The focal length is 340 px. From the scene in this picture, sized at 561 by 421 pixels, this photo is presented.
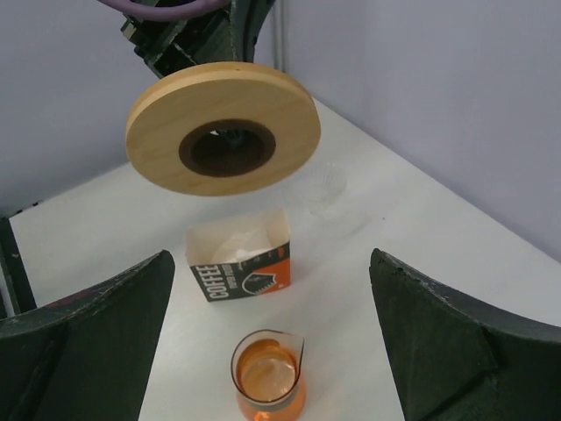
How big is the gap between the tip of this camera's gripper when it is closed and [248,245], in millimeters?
316

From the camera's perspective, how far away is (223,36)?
9.08 inches

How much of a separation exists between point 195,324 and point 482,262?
0.467 meters

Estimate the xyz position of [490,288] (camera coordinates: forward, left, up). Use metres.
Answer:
(0.527, -0.326, -0.117)

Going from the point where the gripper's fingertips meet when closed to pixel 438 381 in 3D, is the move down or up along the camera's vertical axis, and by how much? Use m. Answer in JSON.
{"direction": "down", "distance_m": 0.024}

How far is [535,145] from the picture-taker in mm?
506

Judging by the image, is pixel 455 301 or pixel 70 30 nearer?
pixel 455 301

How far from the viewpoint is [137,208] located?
65.1cm

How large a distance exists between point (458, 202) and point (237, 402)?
20.05 inches

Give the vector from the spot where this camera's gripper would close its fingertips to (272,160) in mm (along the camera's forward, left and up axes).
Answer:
(82, 2, 56)

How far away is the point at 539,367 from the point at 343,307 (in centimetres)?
47.8

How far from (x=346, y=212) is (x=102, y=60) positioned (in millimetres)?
542

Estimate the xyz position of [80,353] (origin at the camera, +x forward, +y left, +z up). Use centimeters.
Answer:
(7.8, 4.6, -3.2)

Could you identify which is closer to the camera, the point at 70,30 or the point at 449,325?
the point at 449,325

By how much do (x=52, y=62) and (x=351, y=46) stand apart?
22.00 inches

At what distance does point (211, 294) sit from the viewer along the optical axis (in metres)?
0.501

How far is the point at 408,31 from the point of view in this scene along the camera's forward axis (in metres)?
0.580

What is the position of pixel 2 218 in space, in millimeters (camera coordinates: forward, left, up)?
(657, 539, -10)

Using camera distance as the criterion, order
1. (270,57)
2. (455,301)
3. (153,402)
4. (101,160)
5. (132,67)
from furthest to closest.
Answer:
(270,57)
(101,160)
(132,67)
(153,402)
(455,301)

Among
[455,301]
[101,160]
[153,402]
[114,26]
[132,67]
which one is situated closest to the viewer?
[455,301]

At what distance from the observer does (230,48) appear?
0.758ft

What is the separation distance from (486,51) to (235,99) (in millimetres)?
490

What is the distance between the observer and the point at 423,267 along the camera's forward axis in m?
0.555

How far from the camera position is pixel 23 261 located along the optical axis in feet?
1.912

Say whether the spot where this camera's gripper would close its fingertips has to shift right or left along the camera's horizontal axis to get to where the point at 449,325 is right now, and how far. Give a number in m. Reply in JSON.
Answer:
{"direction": "right", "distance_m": 0.045}

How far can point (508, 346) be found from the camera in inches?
2.45
